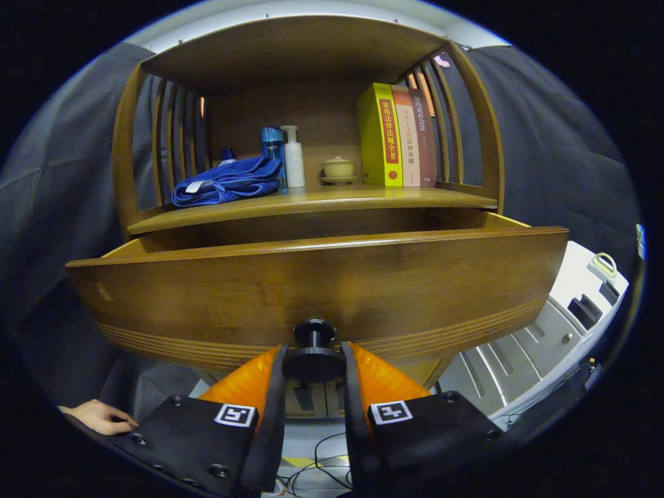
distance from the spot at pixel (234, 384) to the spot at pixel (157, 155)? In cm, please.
Best guess: 45.7cm.
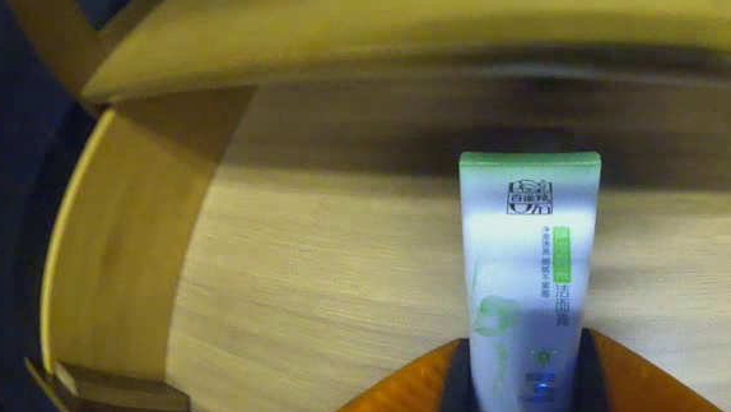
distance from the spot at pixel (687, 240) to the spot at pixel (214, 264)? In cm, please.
Best guess: 22.9cm.
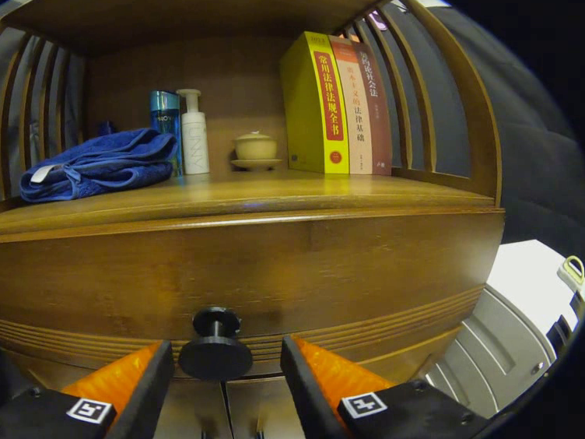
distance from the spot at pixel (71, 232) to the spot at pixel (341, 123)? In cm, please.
Best guess: 37.6cm.
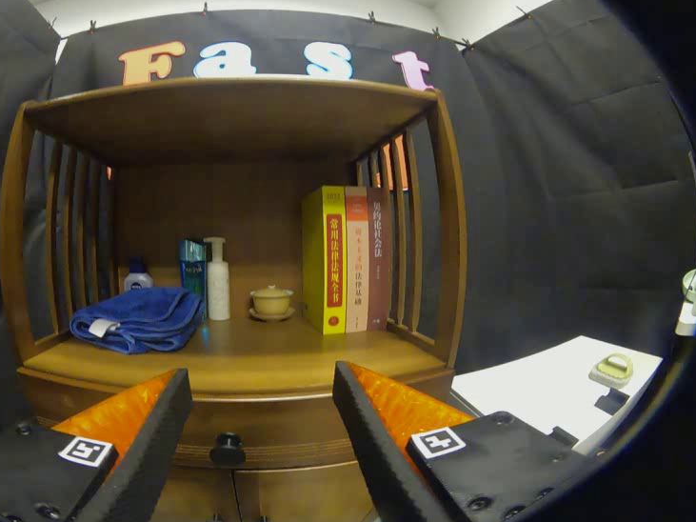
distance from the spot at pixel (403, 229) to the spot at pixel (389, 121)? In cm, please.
Best guess: 21.2cm.
